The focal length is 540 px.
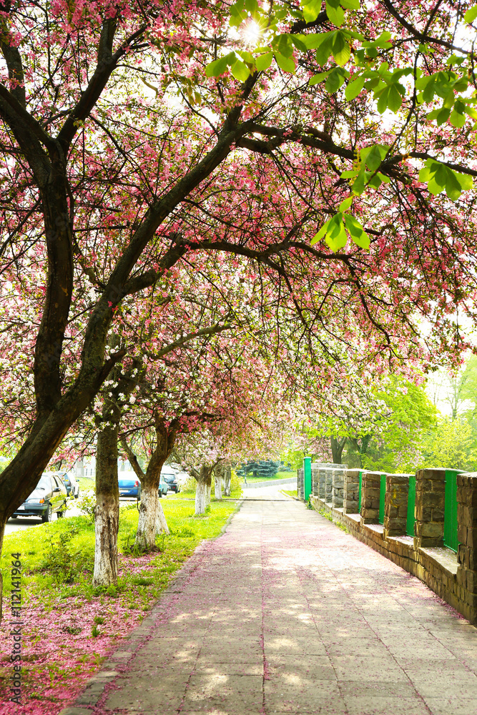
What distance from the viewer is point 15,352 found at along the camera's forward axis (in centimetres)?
1012

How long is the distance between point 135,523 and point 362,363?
1326cm

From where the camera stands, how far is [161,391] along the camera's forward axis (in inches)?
441

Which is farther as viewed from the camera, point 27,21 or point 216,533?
point 216,533

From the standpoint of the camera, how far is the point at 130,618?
7125mm

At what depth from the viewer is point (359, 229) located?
2.66 meters

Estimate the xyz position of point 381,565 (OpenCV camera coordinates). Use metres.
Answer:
(2.78, 4.03, 10.48)

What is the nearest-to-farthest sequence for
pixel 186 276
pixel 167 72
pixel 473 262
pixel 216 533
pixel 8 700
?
pixel 8 700, pixel 167 72, pixel 473 262, pixel 186 276, pixel 216 533

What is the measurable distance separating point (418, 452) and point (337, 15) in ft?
102

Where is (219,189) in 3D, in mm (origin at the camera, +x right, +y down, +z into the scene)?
(-278, -2503, 8062)

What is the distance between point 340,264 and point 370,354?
1.49 meters

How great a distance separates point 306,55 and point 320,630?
6.70 meters

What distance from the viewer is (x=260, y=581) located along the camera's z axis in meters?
9.16

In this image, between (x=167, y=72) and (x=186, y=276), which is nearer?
(x=167, y=72)

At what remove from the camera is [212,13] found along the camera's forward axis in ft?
18.1

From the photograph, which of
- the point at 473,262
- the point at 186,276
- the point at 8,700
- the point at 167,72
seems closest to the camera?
the point at 8,700

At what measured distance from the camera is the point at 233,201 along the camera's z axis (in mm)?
8148

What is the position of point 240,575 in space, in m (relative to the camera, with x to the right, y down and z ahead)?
(0.04, 3.93, 9.72)

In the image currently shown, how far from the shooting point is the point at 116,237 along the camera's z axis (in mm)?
7453

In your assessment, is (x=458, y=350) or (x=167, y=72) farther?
(x=458, y=350)

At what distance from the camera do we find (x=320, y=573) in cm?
984

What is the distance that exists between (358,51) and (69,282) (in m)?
3.04

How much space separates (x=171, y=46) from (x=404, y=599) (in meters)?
7.52
